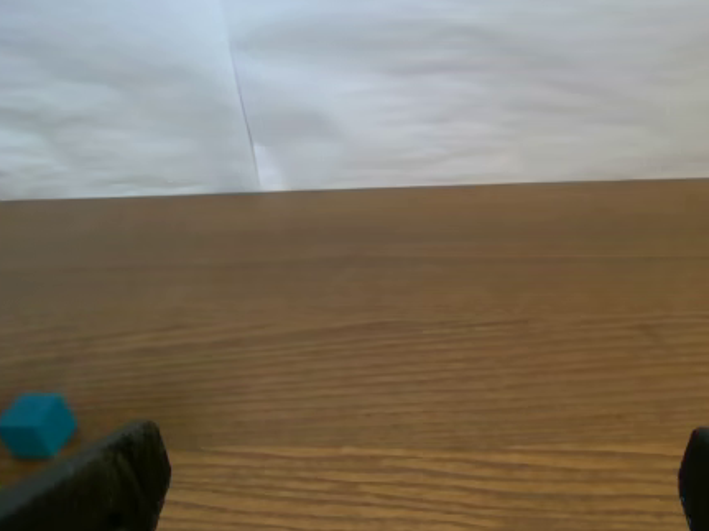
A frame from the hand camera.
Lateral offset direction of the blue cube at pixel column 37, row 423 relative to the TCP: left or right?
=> Left.
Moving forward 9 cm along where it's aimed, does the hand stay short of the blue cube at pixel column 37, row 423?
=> Yes.
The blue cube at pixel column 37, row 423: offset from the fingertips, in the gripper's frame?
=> Left by 22.6 cm; down by 14.1 cm; forward by 15.9 cm.
